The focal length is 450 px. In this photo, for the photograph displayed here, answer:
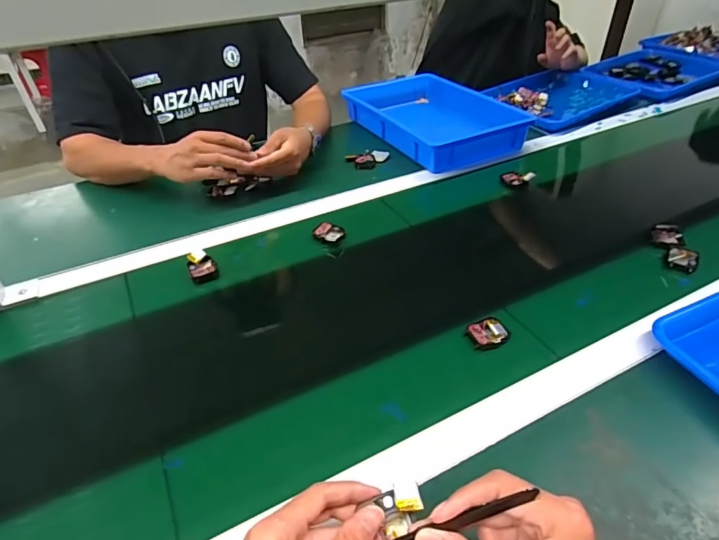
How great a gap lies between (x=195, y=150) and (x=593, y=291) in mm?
606

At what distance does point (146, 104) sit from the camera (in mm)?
875

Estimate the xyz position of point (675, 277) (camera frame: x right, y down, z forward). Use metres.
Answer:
(0.422, 0.011, 0.601)

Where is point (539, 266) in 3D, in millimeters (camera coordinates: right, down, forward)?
(523, -10, 1307)

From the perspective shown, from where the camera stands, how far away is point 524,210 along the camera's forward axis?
58.69 inches

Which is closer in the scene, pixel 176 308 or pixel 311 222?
pixel 311 222

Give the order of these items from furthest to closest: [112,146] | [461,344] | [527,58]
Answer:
1. [527,58]
2. [112,146]
3. [461,344]

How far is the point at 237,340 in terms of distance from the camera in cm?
119.1

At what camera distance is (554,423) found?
0.427 metres

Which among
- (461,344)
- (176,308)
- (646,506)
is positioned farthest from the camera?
(176,308)

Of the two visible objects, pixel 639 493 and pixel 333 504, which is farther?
pixel 639 493

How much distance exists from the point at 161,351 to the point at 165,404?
0.420 ft

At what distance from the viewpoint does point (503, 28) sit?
112.4cm

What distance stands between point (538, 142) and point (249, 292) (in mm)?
780

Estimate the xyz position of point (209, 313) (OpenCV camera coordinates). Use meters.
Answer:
(-0.378, 0.109, 1.139)

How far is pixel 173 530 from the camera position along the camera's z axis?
1.233 feet

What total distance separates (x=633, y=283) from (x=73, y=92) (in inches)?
38.27

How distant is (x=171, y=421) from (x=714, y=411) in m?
1.037

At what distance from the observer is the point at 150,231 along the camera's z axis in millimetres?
837

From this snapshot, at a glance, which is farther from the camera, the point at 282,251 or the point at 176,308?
the point at 176,308

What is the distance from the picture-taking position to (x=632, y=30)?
214.2 cm

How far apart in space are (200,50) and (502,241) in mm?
972

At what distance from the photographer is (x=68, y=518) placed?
1.271ft
